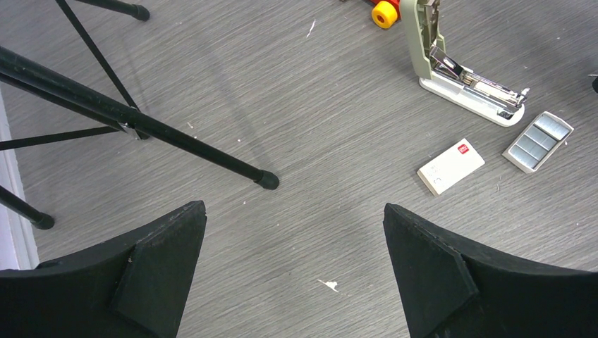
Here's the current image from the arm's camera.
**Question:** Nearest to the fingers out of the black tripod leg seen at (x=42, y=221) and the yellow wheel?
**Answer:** The yellow wheel — that one's closer.

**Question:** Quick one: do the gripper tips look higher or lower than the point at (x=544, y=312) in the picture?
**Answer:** The gripper tips are higher in the picture.

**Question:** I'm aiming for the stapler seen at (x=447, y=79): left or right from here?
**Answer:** Right, that's it.

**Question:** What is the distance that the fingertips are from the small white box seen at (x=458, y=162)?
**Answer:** 21.5 cm in a straight line.

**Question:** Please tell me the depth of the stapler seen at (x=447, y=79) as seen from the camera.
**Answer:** The depth is 29.9 cm.

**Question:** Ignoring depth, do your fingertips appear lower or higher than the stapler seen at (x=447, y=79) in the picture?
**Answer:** The fingertips are lower in the picture.

